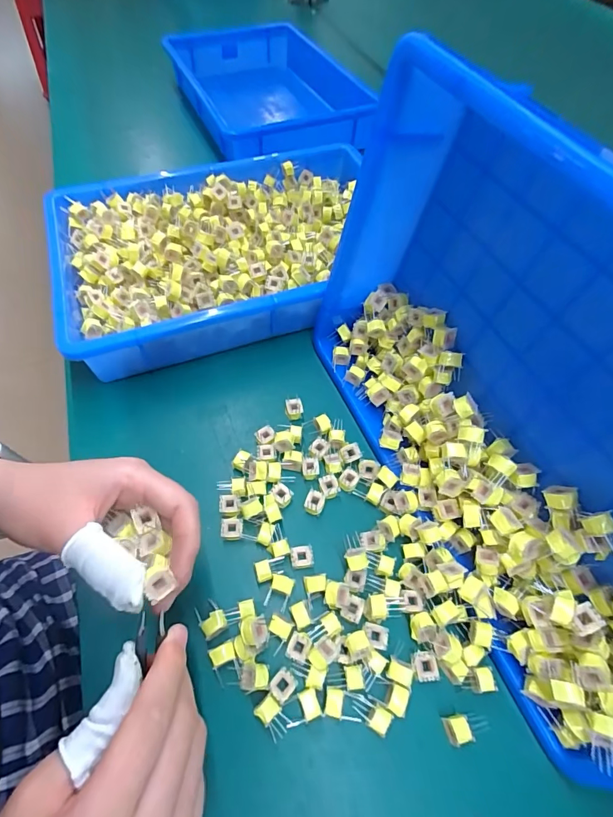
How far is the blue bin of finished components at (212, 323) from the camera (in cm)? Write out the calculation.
Endpoints: (43, 216), (360, 166)
Real size ≈ 34.6 cm
Apparent size = √((360 - 43)² + (216 - 166)²) = 321 px
Focal length ≈ 410 px
Distance from the camera = focal length · real size / apparent size = 410 · 34.6 / 321 = 44.2 cm
